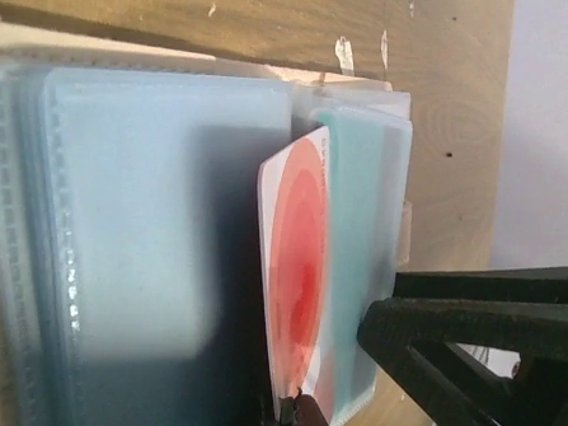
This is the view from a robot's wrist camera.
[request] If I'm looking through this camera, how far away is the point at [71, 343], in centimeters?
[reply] Roughly 5.9 cm.
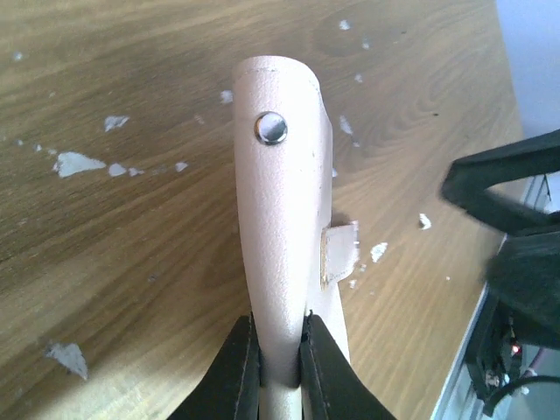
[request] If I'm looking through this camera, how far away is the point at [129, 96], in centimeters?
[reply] Roughly 11.8 cm.
